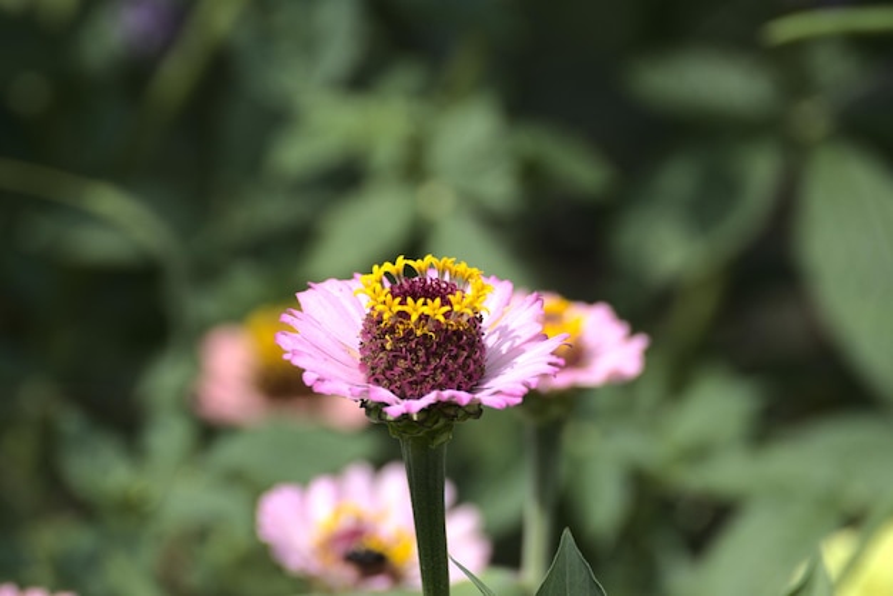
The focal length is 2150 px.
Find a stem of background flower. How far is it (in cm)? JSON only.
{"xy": [539, 499], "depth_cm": 50.9}
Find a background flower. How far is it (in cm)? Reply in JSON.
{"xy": [360, 531], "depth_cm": 58.5}
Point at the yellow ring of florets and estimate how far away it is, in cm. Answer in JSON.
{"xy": [425, 305], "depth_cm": 43.3}
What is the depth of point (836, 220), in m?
0.839
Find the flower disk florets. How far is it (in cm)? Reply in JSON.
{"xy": [422, 327], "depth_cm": 42.9}
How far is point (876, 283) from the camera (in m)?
0.817
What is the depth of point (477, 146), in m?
0.792
